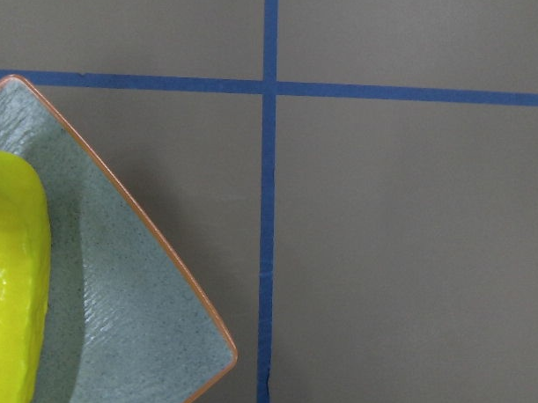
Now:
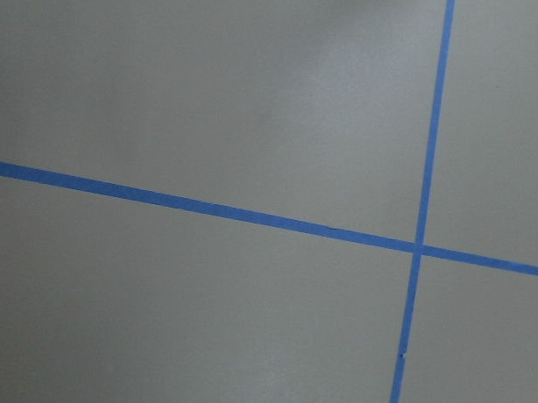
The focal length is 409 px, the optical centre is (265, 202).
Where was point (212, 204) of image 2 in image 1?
[512, 94]
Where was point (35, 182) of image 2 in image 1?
[349, 97]
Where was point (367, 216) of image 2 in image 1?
out of view
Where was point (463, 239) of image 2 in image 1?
out of view
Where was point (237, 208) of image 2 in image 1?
[537, 95]
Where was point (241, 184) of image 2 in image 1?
[537, 68]
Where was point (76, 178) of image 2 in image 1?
[383, 87]
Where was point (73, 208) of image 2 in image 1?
[386, 117]
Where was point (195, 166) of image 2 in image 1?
[489, 57]
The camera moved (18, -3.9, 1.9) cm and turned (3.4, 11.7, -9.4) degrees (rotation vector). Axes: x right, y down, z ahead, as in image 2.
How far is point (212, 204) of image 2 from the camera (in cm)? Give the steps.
Same point in image 1: (512, 94)
Lens distortion: small
Without the rotation = (512, 94) rotated by (-3.4, -11.7, 9.4) degrees = (418, 159)
Parallax in x = 418 - 212 = 206 px
Pixels from centre = 418 - 265 = 153 px
Depth = (focal length · move right - pixels from centre · move ahead) / parallax = (409 · 18 - 153 · 1.9) / 206 = (7362 - 290.7) / 206 = 7071.3 / 206 = 34.3 cm
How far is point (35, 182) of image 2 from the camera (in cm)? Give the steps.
Same point in image 1: (349, 97)
Lens distortion: small
Without the rotation = (349, 97) rotated by (-3.4, -11.7, 9.4) degrees = (278, 132)
Parallax in x = 278 - 35 = 243 px
Pixels from centre = 278 - 265 = 13 px
Depth = (focal length · move right - pixels from centre · move ahead) / parallax = (409 · 18 - 13 · 1.9) / 243 = (7362 - 24.7) / 243 = 7337.3 / 243 = 30.2 cm
